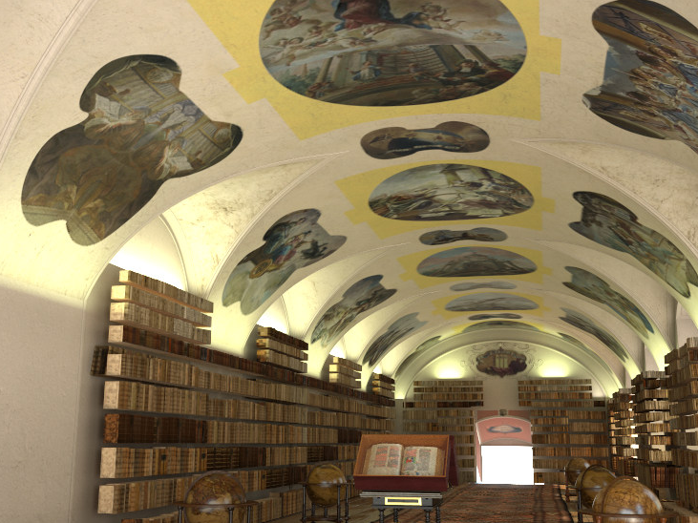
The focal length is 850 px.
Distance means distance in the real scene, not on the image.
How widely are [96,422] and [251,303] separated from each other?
6979 millimetres

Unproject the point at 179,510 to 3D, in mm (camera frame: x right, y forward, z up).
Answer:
(-2459, 12301, -3616)

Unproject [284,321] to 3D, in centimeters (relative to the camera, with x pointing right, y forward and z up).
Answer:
(-198, 2574, -181)

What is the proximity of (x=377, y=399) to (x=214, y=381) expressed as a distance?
18849 mm

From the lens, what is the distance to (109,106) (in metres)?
11.7

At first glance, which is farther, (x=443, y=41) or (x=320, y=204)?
(x=320, y=204)

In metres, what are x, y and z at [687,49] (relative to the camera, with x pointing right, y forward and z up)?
(4.00, 10.06, 2.51)

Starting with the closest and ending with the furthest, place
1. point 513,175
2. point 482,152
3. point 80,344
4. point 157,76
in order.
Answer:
point 157,76 → point 80,344 → point 482,152 → point 513,175

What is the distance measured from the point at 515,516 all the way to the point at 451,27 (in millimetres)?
14313

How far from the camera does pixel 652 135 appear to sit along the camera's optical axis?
1296 centimetres

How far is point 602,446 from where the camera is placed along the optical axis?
132 ft

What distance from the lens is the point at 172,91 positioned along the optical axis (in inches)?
480

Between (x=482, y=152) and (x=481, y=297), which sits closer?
(x=482, y=152)

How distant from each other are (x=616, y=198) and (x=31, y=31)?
1145cm

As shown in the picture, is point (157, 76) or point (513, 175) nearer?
point (157, 76)

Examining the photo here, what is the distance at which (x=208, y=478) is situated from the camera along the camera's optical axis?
12.5 meters

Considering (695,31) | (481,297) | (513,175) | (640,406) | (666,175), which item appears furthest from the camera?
(481,297)

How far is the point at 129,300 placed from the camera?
14802mm

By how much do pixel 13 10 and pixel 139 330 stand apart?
668 cm

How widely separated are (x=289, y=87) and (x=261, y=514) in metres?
10.8

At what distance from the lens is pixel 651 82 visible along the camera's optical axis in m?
11.4

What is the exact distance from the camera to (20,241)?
12206 mm

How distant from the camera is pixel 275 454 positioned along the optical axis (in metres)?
22.2
